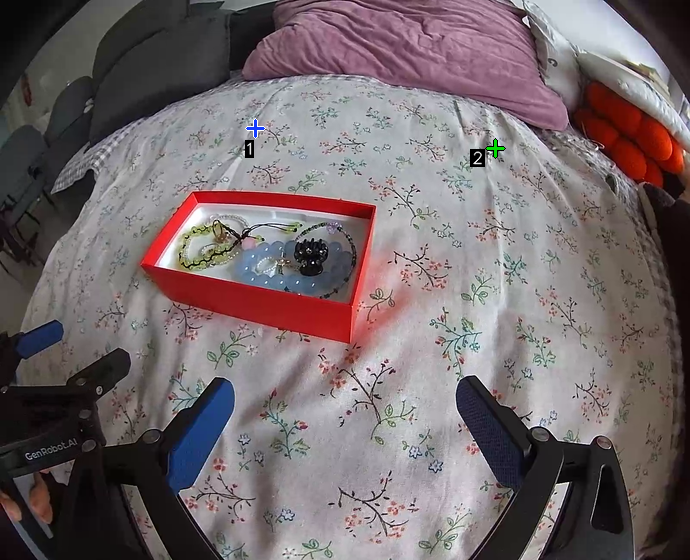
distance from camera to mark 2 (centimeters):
28.7
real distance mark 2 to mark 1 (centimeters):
35.5
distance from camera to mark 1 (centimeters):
32.3
